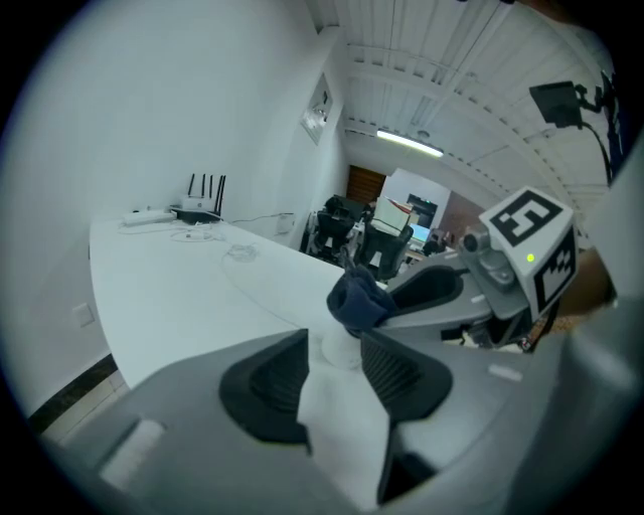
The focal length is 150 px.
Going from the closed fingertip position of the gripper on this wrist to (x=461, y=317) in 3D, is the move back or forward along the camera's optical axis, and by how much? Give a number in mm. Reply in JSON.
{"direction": "back", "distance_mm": 21}

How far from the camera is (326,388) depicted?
164 mm

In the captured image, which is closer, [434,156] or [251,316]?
[251,316]

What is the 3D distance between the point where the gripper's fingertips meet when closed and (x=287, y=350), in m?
0.04

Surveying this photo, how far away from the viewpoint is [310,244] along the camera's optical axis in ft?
7.54

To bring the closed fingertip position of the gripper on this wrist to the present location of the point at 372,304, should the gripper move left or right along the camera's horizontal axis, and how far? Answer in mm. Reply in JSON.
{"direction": "right", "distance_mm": 30}

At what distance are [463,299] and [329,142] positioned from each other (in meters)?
2.17

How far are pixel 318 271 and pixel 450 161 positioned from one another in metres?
3.84

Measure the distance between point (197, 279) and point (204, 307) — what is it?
9.3 centimetres

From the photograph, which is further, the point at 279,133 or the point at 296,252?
the point at 279,133

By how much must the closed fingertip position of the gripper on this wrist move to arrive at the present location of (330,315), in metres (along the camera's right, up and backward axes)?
(-0.004, -0.080, -0.209)

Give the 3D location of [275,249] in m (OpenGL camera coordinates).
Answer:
(-0.207, 0.019, -0.566)

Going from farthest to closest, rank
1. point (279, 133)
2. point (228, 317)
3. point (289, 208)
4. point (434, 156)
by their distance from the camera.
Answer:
point (434, 156), point (289, 208), point (279, 133), point (228, 317)

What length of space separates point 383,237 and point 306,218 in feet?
3.47

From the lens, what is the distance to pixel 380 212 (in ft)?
4.51

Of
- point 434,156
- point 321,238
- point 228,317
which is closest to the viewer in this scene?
point 228,317

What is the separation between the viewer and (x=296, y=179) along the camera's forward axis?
1.33m

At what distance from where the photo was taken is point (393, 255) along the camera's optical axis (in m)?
1.55

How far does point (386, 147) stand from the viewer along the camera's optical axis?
2.92 meters

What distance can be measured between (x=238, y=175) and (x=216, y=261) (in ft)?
2.80

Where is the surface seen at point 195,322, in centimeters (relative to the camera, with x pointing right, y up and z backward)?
(-20.9, -10.6, -18.1)

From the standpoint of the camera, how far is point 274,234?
1343 millimetres

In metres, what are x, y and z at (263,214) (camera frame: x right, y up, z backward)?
(-0.531, 0.327, -1.148)

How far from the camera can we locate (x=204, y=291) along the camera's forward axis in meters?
0.25

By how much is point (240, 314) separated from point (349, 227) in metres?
1.86

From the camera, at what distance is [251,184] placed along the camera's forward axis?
1.04 meters
